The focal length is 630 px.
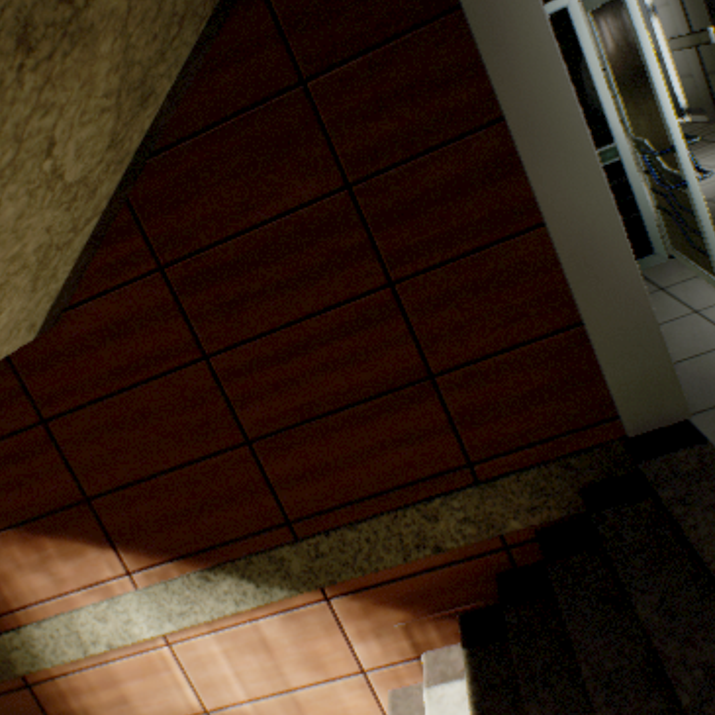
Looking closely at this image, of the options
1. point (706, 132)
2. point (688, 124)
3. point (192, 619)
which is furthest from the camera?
point (688, 124)

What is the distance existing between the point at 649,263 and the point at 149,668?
4315mm

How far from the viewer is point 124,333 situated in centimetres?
312

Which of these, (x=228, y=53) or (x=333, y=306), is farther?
(x=333, y=306)

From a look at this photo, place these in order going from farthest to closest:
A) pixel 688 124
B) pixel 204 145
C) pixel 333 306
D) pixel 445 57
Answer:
1. pixel 688 124
2. pixel 333 306
3. pixel 204 145
4. pixel 445 57

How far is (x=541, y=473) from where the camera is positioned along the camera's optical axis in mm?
3234

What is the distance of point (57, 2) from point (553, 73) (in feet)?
6.43

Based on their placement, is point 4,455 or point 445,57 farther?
point 4,455

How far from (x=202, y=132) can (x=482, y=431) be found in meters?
1.96

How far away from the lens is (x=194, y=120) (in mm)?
2696

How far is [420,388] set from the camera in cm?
314

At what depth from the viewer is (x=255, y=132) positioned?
106 inches

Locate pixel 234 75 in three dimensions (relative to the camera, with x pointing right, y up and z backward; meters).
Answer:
(-0.55, 1.26, -2.61)

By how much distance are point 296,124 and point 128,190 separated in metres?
0.86

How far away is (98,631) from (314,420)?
188 cm

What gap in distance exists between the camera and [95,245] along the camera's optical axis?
287 centimetres

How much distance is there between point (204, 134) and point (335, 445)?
5.46 feet

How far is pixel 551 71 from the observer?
2.53m

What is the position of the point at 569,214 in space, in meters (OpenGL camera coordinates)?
(0.92, 0.64, -2.75)

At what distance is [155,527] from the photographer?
3539 mm

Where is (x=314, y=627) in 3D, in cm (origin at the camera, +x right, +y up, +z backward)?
(-26, -145, -371)

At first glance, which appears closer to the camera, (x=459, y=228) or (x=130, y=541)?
(x=459, y=228)

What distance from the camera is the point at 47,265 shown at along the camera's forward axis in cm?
246
